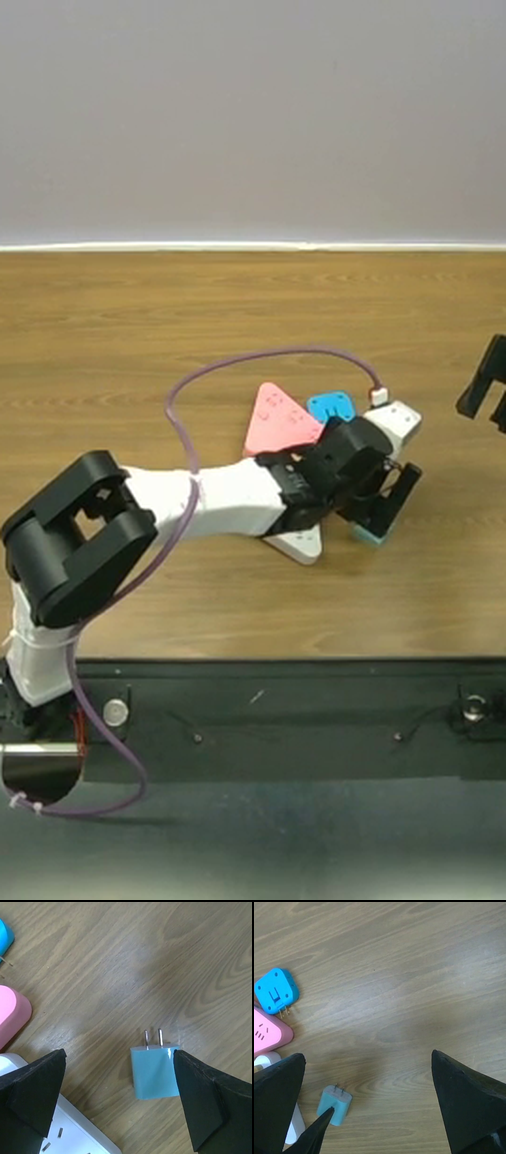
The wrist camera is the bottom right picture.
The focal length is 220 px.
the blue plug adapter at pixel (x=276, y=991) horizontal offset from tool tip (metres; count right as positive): -0.143
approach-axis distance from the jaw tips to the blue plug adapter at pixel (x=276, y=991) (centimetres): 17.5
